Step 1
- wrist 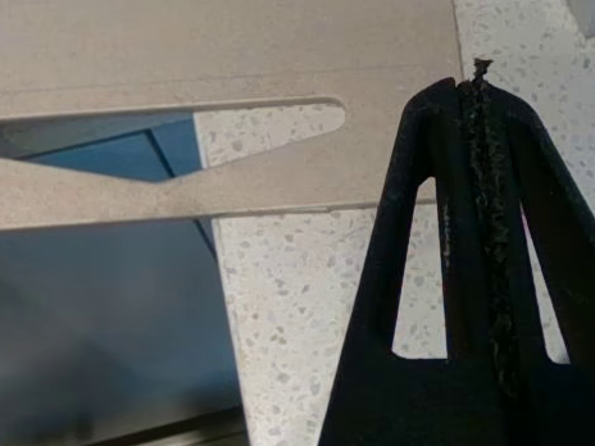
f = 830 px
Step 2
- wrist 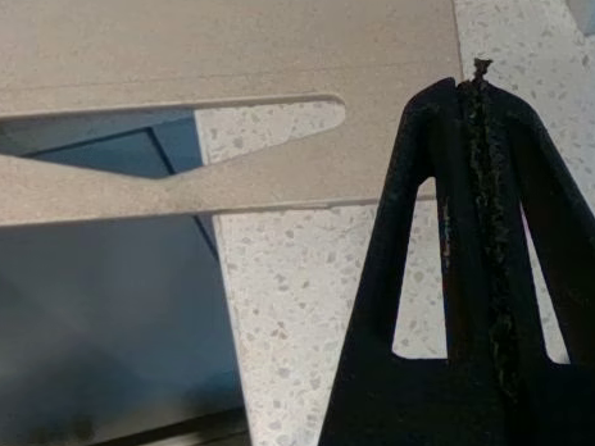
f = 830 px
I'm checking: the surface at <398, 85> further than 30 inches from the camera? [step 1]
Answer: no
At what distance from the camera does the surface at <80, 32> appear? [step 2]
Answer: 14.4 inches
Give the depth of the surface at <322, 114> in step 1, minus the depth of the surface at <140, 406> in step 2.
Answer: -23.3 inches
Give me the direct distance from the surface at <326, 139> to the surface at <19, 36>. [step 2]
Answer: 5.7 inches
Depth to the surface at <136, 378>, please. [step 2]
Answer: 32.2 inches
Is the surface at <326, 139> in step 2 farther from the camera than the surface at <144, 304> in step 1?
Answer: no
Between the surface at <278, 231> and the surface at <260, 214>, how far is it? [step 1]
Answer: 0.4 inches
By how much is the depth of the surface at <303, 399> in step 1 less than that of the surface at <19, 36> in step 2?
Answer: 2.8 inches
